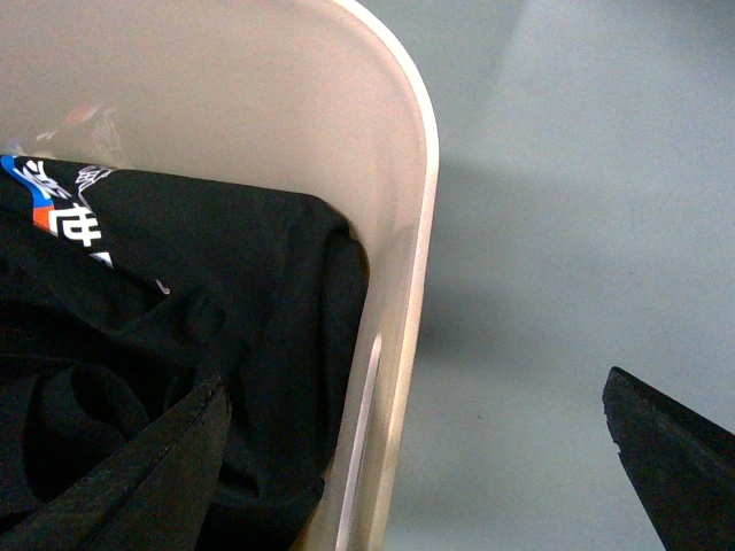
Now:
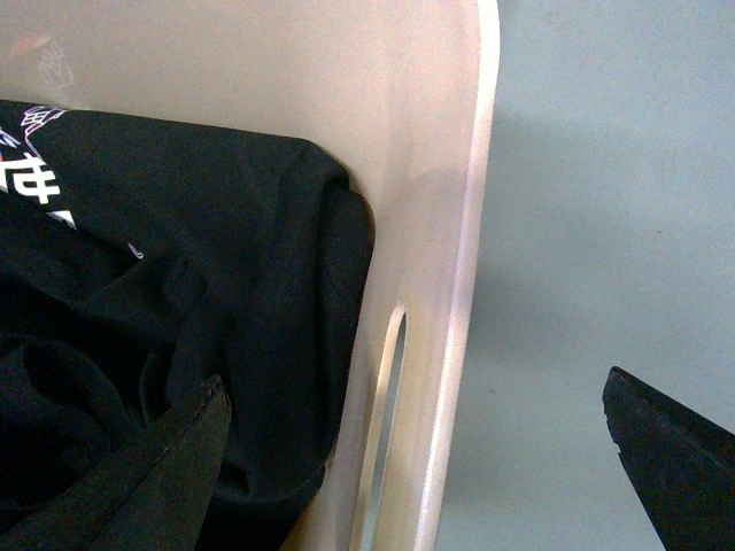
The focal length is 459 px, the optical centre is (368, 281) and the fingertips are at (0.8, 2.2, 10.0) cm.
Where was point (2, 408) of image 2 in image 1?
[49, 421]
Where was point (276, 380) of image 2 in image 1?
[283, 398]
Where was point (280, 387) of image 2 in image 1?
[287, 404]
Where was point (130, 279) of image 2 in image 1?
[158, 312]
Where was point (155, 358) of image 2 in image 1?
[178, 381]
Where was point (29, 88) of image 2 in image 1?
[83, 151]
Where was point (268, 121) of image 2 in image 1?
[281, 180]
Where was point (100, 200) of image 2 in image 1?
[135, 244]
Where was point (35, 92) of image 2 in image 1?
[87, 154]
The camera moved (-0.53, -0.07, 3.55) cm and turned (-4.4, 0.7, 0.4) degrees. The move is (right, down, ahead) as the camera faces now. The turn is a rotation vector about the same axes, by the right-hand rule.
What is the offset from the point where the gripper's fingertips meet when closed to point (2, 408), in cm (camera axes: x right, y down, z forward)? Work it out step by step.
In image 1: (49, 421)
Lens distortion: small
With the camera's turn undone = (49, 421) rotated by (4.4, -0.7, -0.4) degrees = (48, 386)
Parallax in x = 48 - 2 = 46 px
Pixels from centre = 48 - 368 = -320 px
Depth = (focal length * move right - pixels from centre * move ahead) / parallax = (459 * (-0.53) - (-320) * 3.55) / 46 = (-243.27 - (-1136)) / 46 = 892.73 / 46 = 19.4 cm
Right of the camera ≈ -15.6 cm
Down from the camera ≈ 5.5 cm
From the fingertips = (right, down, depth) - fingertips = (-15.6, 5.5, 19.4) - (0.8, 2.2, 10.0) = (-16.4, 3.3, 9.4) cm
Between the fingers? no
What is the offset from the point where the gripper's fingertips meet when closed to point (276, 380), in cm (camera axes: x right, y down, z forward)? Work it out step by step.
In image 1: (283, 398)
Lens distortion: small
With the camera's turn undone = (283, 398) rotated by (4.4, -0.7, -0.4) degrees = (279, 362)
Parallax in y = 362 - 380 = -18 px
Pixels from centre = 362 - 281 = 81 px
Depth = (focal length * move down - pixels from centre * move ahead) / parallax = (459 * (-0.07) - 81 * 3.55) / (-18) = (-32.13 - 287.55) / (-18) = -319.68 / (-18) = 17.8 cm
Right of the camera = (x - centre x) * depth / focal length = (276 - 368) * 17.8 / 459 = -3.6 cm
Down from the camera = (y - centre y) * depth / focal length = (380 - 281) * 17.8 / 459 = 3.8 cm
From the fingertips = (right, down, depth) - fingertips = (-3.6, 3.8, 17.8) - (0.8, 2.2, 10.0) = (-4.4, 1.6, 7.8) cm
Between the fingers? no
